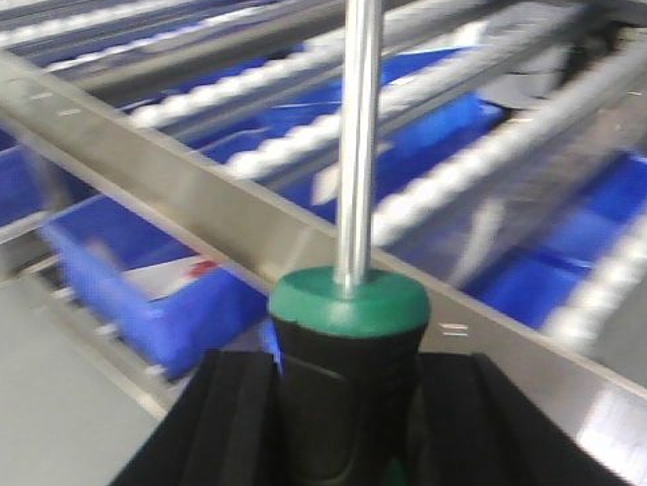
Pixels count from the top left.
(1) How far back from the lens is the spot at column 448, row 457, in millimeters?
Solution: It's about 87 millimeters away.
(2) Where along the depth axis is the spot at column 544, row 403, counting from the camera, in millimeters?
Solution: That's 375 millimeters.
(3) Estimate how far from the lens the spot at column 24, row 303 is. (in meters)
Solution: The camera is 1.751 meters from the spot at column 24, row 303.
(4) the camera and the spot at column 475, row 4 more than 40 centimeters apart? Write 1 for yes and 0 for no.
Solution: 1
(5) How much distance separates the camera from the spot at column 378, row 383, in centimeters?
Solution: Looks like 10.5 centimeters.
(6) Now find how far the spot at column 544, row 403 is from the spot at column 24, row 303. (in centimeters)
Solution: About 164.2 centimeters apart.
